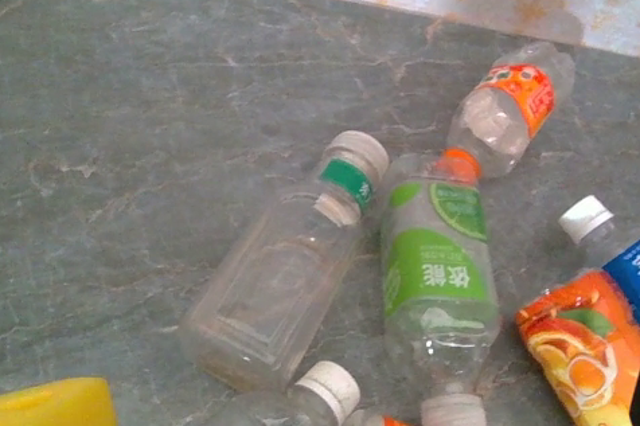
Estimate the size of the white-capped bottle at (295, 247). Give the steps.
Physical size ≈ 16.5 cm
Edges: (219, 378), (364, 133)
Size in the image = √((364 - 219)² + (378 - 133)²) = 285 px
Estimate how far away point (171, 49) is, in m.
0.398
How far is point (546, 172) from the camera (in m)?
0.423
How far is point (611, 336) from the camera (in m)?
0.282
